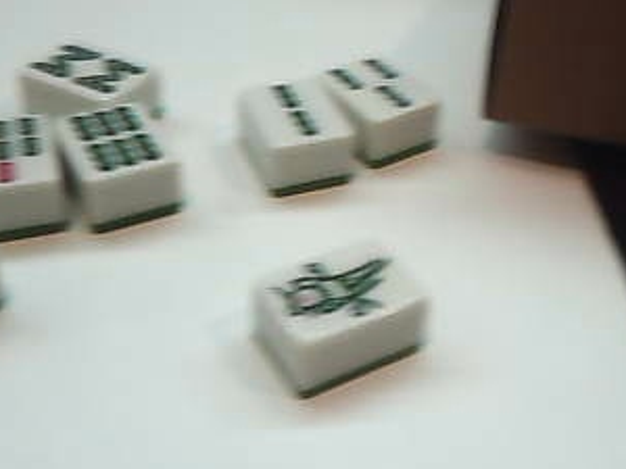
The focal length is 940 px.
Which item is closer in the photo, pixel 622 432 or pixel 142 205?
pixel 622 432

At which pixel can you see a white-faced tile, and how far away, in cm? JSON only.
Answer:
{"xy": [343, 313], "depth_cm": 26.6}

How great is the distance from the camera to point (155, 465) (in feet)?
0.828

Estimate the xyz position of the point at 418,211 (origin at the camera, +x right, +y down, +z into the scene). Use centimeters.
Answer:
(3.8, -0.8, 34.0)

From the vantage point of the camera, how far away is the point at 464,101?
0.402 meters

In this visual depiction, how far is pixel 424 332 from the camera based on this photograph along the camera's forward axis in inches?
11.07

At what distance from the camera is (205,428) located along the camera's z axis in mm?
262

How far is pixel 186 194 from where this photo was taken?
34.5 cm

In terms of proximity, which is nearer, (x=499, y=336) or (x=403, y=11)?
(x=499, y=336)

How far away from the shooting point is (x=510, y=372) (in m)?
0.280

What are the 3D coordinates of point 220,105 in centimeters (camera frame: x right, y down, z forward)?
(-3.8, -5.4, 39.4)

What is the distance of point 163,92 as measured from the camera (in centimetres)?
40.1

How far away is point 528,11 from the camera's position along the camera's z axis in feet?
1.060

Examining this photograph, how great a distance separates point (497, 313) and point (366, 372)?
0.167 ft

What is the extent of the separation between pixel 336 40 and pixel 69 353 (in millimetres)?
218

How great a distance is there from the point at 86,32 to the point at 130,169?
149mm

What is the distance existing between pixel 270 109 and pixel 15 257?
10.3 cm

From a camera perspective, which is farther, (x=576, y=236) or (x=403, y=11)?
(x=403, y=11)
